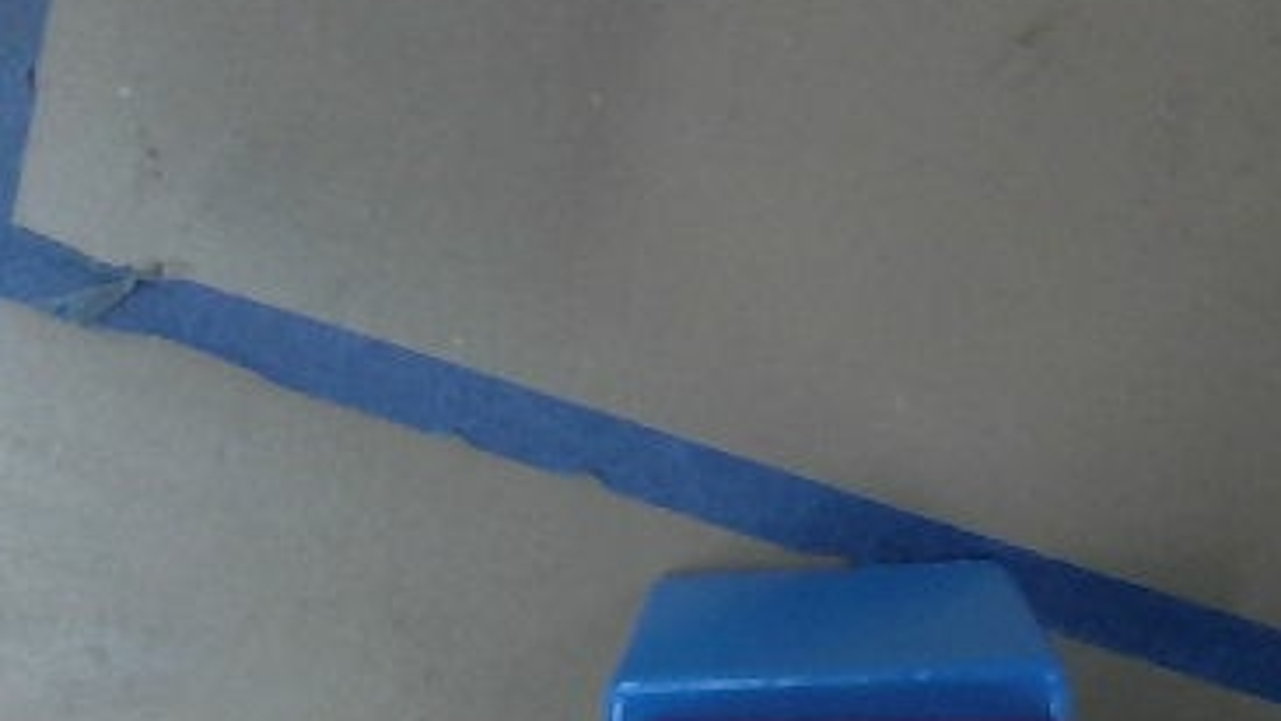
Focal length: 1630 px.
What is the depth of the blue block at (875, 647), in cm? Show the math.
Real span: about 4.7 cm
Edge pixels: (625, 658), (1044, 641)
Span in the image = sqrt((1044 - 625)^2 + (658 - 641)^2) = 419 px
Distance = focal length * real span / span in the image = 1630 * 4.7 / 419 = 18.3 cm
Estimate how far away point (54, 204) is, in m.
0.212
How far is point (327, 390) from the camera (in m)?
0.217
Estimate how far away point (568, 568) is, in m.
0.221
